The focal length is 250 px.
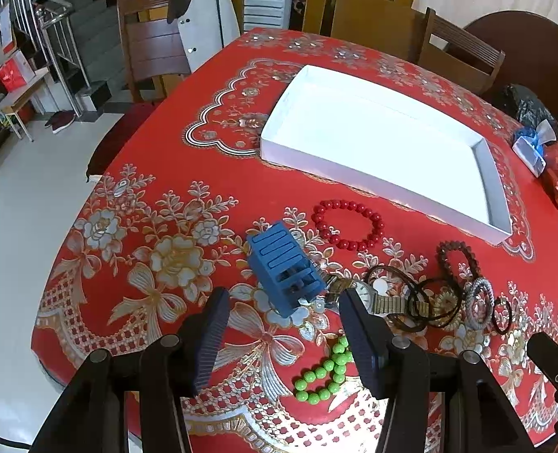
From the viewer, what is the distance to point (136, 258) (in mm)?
212

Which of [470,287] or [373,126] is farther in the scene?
[373,126]

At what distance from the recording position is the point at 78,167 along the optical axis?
4.003 feet

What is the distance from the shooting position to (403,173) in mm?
284

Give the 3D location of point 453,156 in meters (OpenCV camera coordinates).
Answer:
(0.275, -0.114, 0.318)

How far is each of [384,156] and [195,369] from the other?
1.018ft

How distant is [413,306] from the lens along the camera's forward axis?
20.6 cm

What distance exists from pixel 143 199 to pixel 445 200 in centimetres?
36.0

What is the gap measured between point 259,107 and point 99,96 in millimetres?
2041

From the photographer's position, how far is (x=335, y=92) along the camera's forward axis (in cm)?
36.0

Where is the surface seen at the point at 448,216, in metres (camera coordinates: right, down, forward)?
(0.196, -0.013, 0.244)

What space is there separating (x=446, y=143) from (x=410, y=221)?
0.658ft

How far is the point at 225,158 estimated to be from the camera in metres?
0.28

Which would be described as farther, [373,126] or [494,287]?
[373,126]

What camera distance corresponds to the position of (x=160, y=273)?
0.681 feet

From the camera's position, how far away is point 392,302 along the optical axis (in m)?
0.20

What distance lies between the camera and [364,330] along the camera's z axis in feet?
0.28

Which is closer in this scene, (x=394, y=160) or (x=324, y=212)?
(x=324, y=212)

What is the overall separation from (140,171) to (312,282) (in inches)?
9.18

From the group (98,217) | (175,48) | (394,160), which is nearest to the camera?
(98,217)

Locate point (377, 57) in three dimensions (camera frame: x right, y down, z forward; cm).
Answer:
(23.9, -41.7, 48.4)

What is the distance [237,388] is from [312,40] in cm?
68.0

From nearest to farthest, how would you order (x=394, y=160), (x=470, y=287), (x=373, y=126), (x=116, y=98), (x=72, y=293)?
(x=72, y=293) < (x=470, y=287) < (x=394, y=160) < (x=373, y=126) < (x=116, y=98)
